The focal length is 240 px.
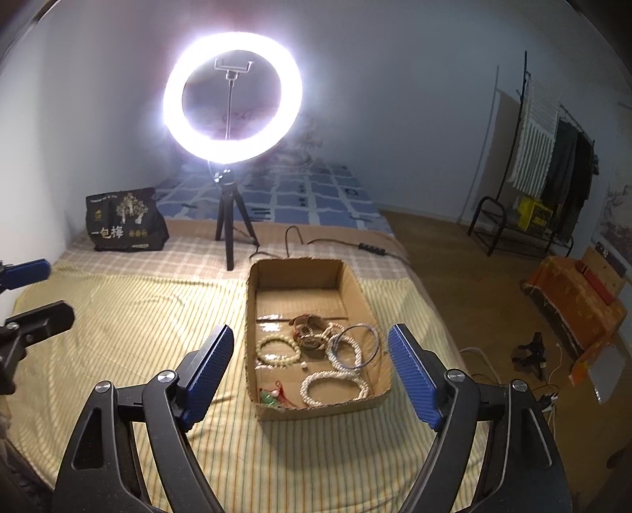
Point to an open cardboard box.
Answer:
(252,311)

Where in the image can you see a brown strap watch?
(310, 330)

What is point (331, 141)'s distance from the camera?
60.52 inches

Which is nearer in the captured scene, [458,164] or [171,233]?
[171,233]

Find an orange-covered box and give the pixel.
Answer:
[576,303]

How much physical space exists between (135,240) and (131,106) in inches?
24.75

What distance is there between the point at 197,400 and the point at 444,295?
1212 mm

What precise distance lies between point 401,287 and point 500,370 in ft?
2.271

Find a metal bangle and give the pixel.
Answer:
(362, 345)

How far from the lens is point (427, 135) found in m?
1.487

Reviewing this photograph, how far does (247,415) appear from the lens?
25.2cm

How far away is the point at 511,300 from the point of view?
1.044 meters

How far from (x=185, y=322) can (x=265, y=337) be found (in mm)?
141

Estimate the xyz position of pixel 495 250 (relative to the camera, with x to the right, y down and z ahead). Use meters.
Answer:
(1.481, -0.096, 1.545)

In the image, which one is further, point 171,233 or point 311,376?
point 171,233

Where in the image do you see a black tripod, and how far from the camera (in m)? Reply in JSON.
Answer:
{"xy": [228, 221], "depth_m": 0.476}

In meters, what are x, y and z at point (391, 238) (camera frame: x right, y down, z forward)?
(0.240, -0.071, 0.695)

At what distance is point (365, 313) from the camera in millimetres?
354

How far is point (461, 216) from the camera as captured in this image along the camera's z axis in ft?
6.087

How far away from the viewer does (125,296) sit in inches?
14.48

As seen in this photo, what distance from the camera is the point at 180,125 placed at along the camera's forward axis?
14.10 inches

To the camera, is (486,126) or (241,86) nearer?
(241,86)

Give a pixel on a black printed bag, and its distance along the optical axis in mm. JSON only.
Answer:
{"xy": [126, 224], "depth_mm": 462}
